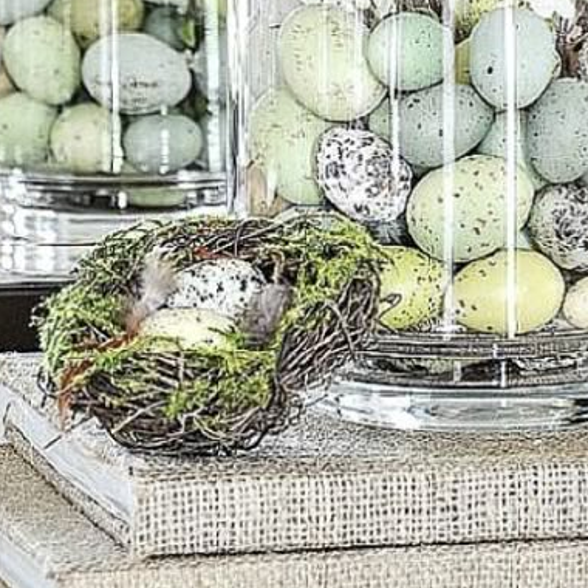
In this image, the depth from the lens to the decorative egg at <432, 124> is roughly 125 centimetres.
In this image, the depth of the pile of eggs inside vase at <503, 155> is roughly 126 centimetres.
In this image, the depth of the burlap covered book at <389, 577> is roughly 119 centimetres.
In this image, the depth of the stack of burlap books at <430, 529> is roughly 119 centimetres.
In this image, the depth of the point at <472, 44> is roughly 126 centimetres.
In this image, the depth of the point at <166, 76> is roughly 142 centimetres.
